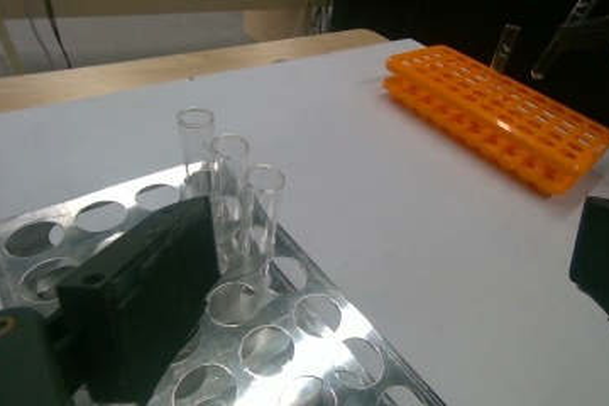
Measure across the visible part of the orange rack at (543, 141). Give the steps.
Physical size ≈ 23.4 cm
Edges: (388, 63), (589, 168)
Size in the image = √((589 - 388)² + (168 - 63)²) = 227 px
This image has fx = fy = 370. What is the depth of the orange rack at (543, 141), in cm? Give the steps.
Depth = focal length × physical size / size in the image = 370 × 23.4 / 227 = 38.1 cm
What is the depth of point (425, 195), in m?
0.329
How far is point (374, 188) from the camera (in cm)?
32.2
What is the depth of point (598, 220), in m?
0.082
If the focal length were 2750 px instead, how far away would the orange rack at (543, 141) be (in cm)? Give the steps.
Depth = focal length × physical size / size in the image = 2750 × 23.4 / 227 = 283.5 cm
